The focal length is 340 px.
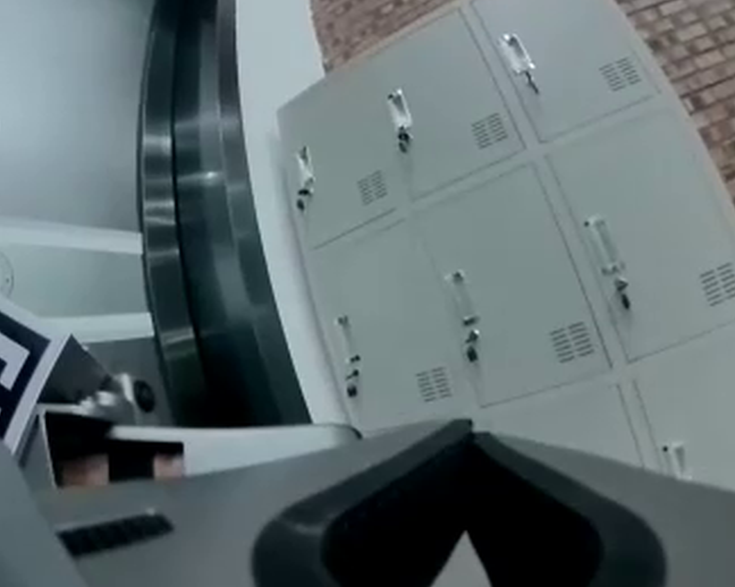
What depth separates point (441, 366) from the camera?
67.6 cm

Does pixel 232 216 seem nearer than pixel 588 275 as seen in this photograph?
No

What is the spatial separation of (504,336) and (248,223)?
23.33 inches

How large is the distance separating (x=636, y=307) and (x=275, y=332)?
699 millimetres

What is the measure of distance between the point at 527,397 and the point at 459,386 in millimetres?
135

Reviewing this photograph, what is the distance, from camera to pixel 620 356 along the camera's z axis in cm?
48.7

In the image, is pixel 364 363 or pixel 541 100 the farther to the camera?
pixel 364 363

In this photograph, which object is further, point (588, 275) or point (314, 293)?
point (314, 293)

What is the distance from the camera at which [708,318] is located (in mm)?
395

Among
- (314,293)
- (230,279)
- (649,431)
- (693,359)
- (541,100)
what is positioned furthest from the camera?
(314,293)

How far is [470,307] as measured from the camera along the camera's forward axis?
24.99 inches

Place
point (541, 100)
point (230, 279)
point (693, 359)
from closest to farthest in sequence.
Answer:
point (693, 359) < point (541, 100) < point (230, 279)

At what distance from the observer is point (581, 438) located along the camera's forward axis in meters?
0.533

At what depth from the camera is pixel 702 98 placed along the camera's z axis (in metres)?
0.587

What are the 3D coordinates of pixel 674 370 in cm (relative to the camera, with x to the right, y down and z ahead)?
(51.1, 15.7, 43.5)

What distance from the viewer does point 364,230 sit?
760 millimetres

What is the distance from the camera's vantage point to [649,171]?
0.431m

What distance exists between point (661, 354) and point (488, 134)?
532mm

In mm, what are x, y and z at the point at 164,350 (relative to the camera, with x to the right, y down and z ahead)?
(-448, 130, 754)

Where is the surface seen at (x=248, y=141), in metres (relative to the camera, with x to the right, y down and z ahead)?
(-0.343, -0.401, 0.903)

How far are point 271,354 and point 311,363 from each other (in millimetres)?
142

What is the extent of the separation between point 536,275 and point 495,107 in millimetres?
350

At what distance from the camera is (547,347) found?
1.832 ft
